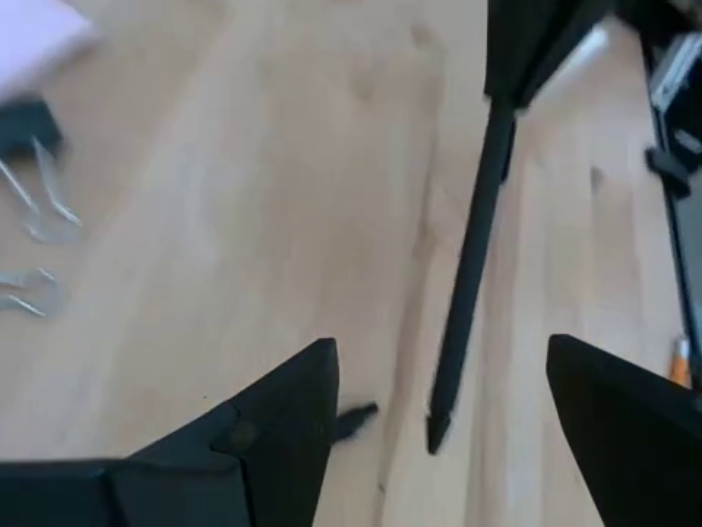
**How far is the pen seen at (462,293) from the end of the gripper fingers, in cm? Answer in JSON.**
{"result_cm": 6.0}

